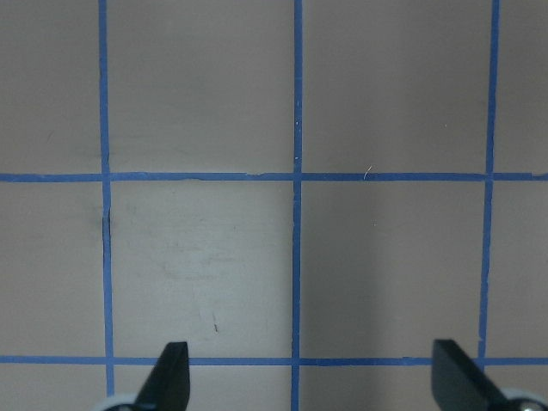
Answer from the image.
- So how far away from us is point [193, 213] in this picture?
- 50.4 centimetres
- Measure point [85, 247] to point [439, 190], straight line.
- 45.3 centimetres
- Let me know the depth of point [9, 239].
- 50.9 centimetres
